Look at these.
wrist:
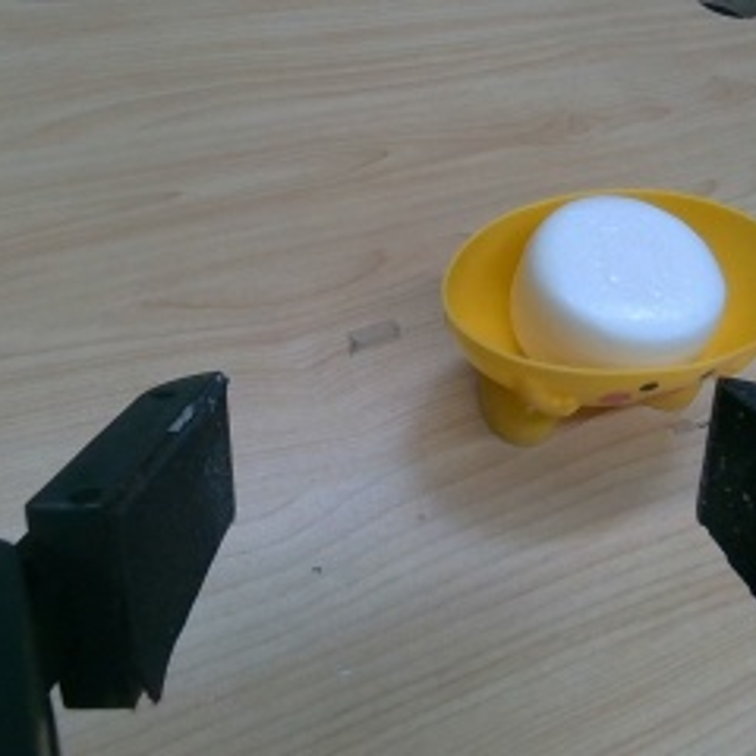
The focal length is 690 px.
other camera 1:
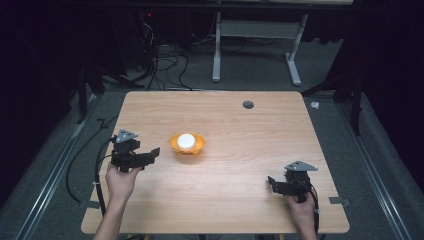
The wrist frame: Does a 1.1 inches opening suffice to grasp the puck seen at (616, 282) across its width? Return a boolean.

false

